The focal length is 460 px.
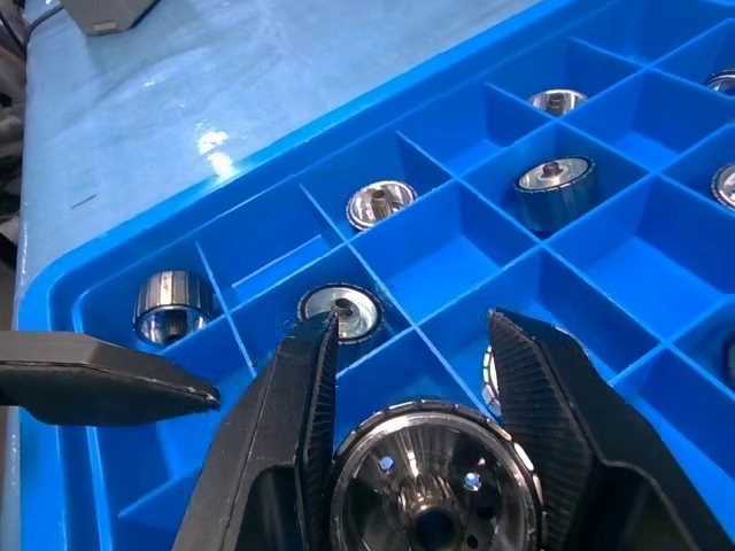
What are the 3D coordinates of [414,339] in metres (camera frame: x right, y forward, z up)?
(0.019, 0.163, -0.023)

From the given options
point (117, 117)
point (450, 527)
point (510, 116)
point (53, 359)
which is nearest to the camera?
point (450, 527)

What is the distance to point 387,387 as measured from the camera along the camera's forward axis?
17.1 centimetres

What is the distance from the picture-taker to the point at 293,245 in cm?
24.0

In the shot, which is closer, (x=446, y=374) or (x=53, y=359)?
(x=53, y=359)

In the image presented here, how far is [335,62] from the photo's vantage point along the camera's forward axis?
0.386 metres

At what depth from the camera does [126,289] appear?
20.7 centimetres

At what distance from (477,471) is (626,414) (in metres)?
0.025

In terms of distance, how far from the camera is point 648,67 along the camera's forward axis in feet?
0.707

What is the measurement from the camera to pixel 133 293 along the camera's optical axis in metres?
0.210

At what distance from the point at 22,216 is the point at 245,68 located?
0.230 metres

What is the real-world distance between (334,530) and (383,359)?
3.62 inches

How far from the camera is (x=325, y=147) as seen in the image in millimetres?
216

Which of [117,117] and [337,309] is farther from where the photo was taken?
[117,117]

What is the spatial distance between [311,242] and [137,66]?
387mm

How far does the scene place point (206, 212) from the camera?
0.677ft

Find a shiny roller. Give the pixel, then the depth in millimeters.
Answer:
(434,481), 74 millimeters

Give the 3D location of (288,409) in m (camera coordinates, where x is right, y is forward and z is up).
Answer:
(-0.011, 0.067, -0.020)
